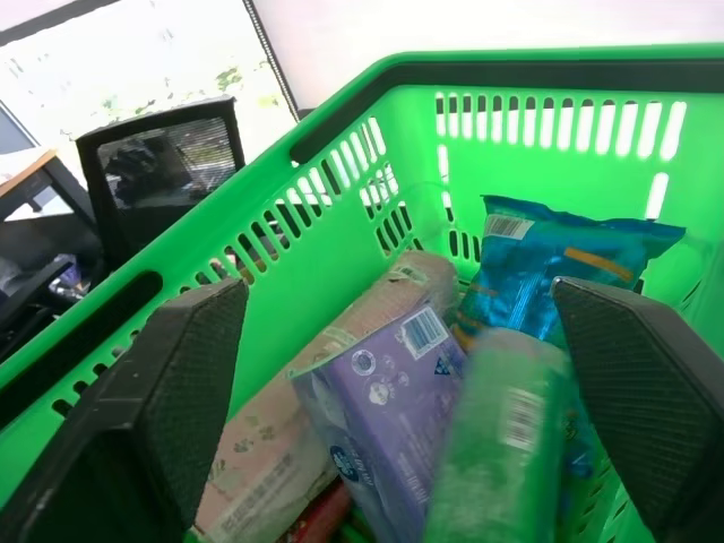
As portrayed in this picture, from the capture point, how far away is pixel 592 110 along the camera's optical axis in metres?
0.256

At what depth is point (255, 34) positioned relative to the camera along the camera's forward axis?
0.885m

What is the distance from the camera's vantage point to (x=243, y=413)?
0.295 metres

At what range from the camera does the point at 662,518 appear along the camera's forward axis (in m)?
0.069

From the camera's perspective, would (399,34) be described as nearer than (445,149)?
No

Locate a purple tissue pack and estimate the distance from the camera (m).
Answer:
(390, 397), 0.225 m

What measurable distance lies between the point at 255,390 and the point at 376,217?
0.162 metres

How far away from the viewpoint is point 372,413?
21.9 cm

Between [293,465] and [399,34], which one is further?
[399,34]

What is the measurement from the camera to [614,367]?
0.080 m

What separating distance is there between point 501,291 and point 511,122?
4.52 inches

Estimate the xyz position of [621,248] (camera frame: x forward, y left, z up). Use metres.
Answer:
(0.231, -0.134, 0.012)

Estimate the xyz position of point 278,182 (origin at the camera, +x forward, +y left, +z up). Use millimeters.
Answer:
(306, 58, 61)

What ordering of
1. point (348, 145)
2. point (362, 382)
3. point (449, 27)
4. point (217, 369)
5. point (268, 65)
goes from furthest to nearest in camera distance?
point (268, 65)
point (449, 27)
point (348, 145)
point (362, 382)
point (217, 369)

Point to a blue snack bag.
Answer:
[554,272]

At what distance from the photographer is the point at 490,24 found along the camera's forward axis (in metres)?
0.618

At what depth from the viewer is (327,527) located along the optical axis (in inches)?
10.41

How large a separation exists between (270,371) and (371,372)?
119 mm

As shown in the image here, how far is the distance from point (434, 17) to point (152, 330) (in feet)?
2.327

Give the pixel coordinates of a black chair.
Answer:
(170, 170)
